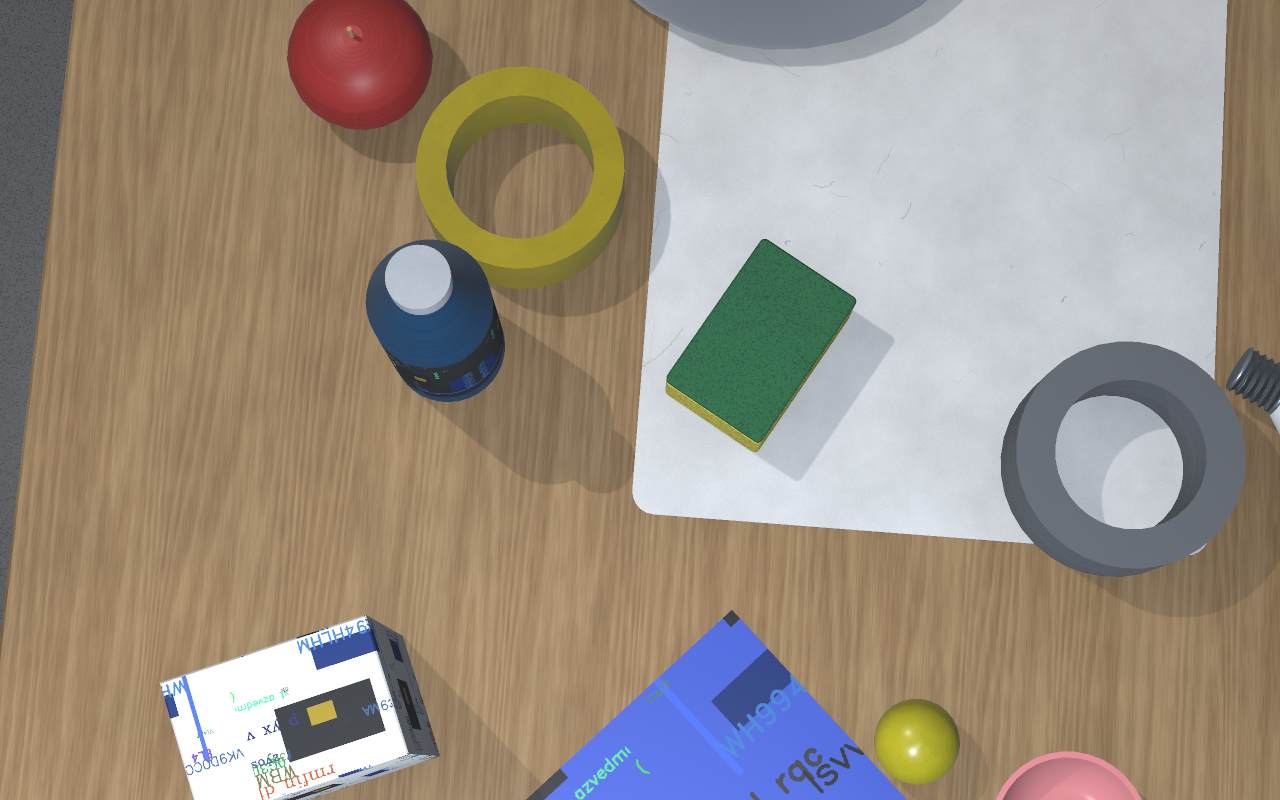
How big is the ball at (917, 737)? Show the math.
Real span ≈ 4.2 cm
Opposite edges: (917, 699), (917, 784)
Span in pixels = 784 − 699 = 85 px
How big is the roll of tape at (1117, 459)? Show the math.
Real span ≈ 12.2 cm
Opposite edges: (1008, 502), (1235, 414)
Span in pixels = √((1235 − 1008)² + (502 − 414)²) = 243 px
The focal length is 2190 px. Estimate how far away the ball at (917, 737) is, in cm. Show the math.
Depth = focal length × real span / span in pixels = 2190 × 4.2 / 85 = 108.2 cm
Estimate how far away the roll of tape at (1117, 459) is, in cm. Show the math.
Depth = focal length × real span / span in pixels = 2190 × 12.2 / 243 = 110.0 cm
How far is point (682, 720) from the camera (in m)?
1.114
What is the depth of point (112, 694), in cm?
112.5
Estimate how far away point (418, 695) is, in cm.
110.8
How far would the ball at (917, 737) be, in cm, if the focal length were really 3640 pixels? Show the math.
Depth = focal length × real span / span in pixels = 3640 × 4.2 / 85 = 179.9 cm
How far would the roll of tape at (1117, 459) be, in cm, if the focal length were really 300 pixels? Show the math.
Depth = focal length × real span / span in pixels = 300 × 12.2 / 243 = 15.1 cm
